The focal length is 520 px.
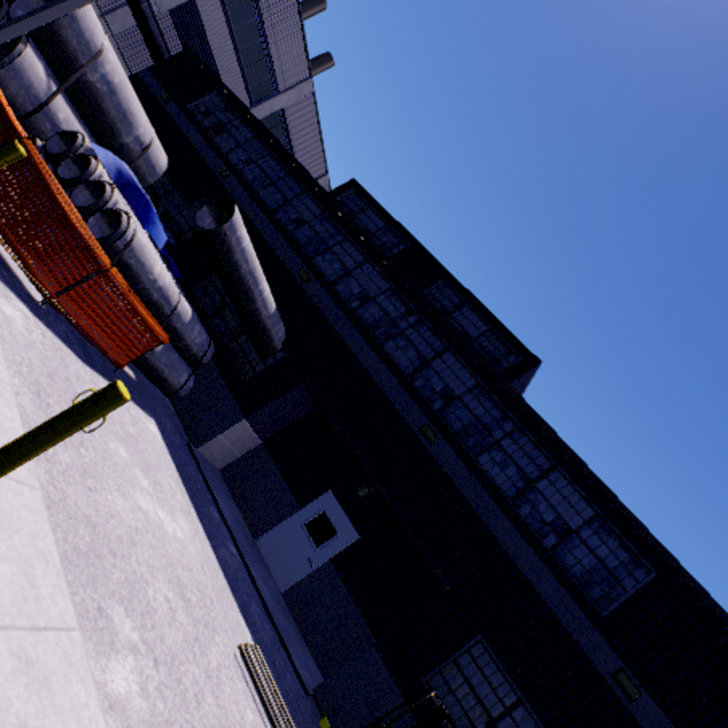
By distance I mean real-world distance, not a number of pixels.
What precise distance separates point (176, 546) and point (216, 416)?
634 centimetres

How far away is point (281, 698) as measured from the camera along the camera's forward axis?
825 centimetres

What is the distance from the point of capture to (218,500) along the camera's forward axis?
1271 cm

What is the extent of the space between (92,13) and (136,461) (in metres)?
11.7

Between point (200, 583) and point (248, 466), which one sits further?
point (248, 466)

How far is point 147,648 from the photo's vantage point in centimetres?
532

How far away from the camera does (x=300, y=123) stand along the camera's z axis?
32.8 m

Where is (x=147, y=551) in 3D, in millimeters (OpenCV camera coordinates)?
(-2820, 2405, 6680)

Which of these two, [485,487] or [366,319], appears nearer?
[485,487]

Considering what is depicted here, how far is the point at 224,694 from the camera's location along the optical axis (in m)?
6.68

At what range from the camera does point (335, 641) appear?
13.4 m

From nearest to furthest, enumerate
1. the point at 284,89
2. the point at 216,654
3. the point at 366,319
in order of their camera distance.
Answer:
the point at 216,654, the point at 366,319, the point at 284,89

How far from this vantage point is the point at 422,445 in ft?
43.8

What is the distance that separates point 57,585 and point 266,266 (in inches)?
516

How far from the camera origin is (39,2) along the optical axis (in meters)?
12.0

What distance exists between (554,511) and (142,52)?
26829mm

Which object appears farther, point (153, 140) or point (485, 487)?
point (153, 140)

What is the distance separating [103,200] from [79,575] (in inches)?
320

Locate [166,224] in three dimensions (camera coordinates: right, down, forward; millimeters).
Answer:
(-7104, -5023, 17489)

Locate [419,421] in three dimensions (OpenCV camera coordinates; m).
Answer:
(1.36, 1.40, 13.62)

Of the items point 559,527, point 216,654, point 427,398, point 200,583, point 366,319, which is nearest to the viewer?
point 216,654

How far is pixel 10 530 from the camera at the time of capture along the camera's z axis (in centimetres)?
378

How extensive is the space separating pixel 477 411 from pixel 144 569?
9.43 m
